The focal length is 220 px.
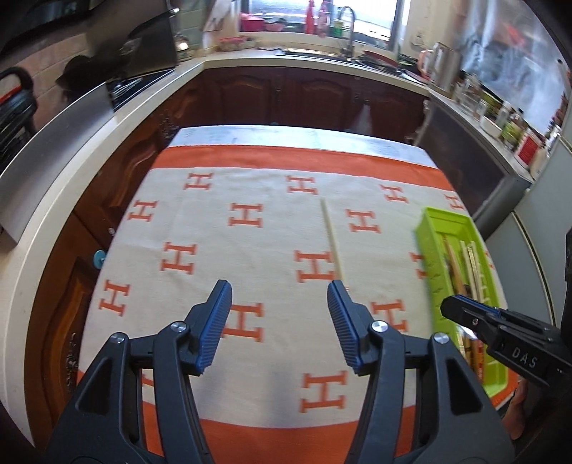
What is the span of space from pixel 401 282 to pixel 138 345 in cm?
29.0

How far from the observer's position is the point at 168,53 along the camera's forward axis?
57.4 centimetres

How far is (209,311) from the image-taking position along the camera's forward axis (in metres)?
0.088

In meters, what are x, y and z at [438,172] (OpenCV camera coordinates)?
(0.394, -0.128, 0.434)

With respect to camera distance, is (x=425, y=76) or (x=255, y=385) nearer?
(x=255, y=385)

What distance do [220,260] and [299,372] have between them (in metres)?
0.160

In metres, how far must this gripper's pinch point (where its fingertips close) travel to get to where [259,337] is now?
0.116

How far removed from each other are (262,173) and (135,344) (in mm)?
335

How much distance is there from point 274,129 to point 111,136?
1.172ft

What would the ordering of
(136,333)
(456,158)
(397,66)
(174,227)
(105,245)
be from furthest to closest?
(397,66) → (456,158) → (105,245) → (174,227) → (136,333)

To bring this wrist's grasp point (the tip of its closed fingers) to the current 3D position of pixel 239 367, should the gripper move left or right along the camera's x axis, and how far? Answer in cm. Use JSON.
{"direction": "left", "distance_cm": 4.1}

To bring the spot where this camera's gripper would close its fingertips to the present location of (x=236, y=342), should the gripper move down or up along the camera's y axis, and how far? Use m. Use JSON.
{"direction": "down", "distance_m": 0.089}

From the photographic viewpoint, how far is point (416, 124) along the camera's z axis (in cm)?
91.5

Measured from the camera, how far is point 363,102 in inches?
34.03

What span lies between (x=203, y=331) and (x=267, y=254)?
198 mm

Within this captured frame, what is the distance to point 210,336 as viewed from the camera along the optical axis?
3.07 inches

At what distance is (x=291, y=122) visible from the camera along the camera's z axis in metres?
0.957

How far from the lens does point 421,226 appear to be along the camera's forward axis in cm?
29.1

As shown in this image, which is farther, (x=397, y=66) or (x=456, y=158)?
(x=397, y=66)

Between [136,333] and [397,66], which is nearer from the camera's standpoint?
[136,333]

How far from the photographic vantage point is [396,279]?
257mm

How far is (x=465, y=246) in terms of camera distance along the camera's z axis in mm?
277

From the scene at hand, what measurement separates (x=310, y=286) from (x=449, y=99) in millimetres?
1229

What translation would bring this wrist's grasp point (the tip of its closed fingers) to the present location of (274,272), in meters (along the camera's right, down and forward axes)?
(-0.006, 0.023, 0.127)

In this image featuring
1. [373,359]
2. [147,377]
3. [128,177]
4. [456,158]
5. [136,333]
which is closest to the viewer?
[373,359]

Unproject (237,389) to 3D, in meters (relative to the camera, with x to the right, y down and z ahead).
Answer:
(-0.043, 0.165, 0.170)

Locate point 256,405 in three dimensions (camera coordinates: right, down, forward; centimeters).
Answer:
(-2.3, 17.9, 16.0)
